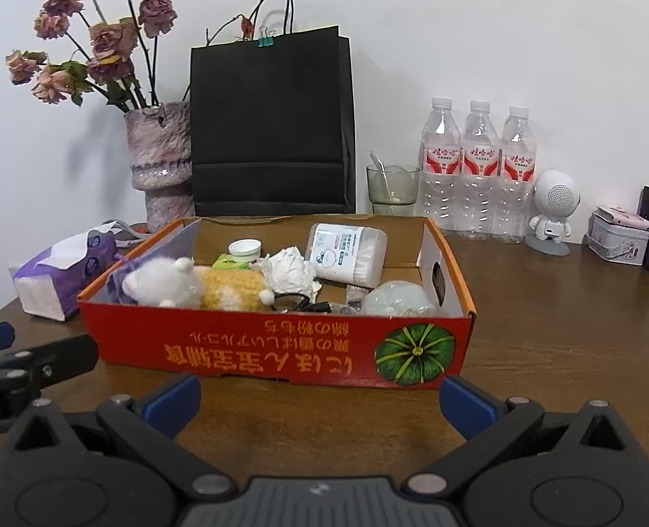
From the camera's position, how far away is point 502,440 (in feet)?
0.213

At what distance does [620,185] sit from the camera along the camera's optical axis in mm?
503

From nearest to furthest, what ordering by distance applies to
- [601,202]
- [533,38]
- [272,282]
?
[272,282] < [533,38] < [601,202]

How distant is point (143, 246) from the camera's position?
0.380m

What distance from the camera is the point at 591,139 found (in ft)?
1.611

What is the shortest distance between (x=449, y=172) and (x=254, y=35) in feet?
1.332

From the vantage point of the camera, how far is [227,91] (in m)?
0.509

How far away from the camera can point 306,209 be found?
21.47 inches

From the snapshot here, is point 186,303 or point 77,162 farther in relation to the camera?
point 77,162

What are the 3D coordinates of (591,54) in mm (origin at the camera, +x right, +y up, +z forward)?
(455, 372, 427)

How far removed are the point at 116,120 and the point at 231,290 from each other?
63.0 cm

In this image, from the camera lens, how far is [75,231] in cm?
82.4

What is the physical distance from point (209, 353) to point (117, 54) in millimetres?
470

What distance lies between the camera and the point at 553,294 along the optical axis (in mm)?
397

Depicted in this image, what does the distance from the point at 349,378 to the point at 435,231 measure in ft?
0.643

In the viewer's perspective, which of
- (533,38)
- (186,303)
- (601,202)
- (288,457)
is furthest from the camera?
(601,202)

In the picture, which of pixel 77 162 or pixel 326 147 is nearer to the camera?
pixel 326 147

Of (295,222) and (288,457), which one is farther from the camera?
(295,222)

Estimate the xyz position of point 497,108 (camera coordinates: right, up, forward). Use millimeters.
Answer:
(284, 260, 521)

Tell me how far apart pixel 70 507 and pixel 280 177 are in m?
0.528

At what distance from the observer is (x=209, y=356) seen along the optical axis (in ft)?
0.896

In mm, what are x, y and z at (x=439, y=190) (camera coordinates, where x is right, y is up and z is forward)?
(182, 117, 553)

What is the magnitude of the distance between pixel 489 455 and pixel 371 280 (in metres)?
0.338
